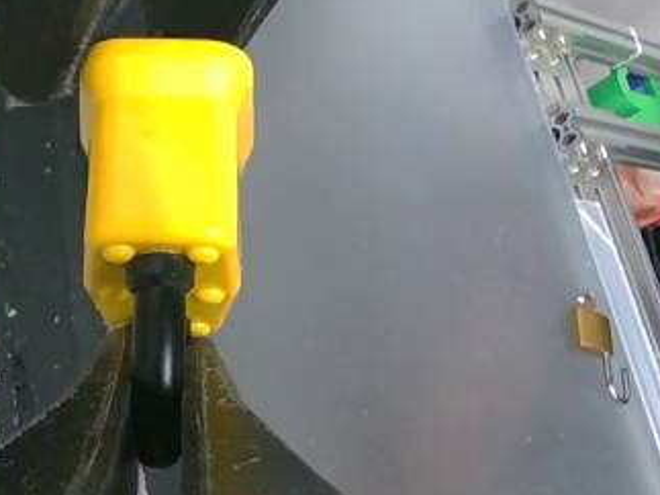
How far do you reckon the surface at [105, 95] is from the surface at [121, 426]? 5.1 cm
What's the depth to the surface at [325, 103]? 56.3 cm
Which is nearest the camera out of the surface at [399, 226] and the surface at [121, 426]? the surface at [121, 426]
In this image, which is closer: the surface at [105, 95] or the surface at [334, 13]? the surface at [105, 95]
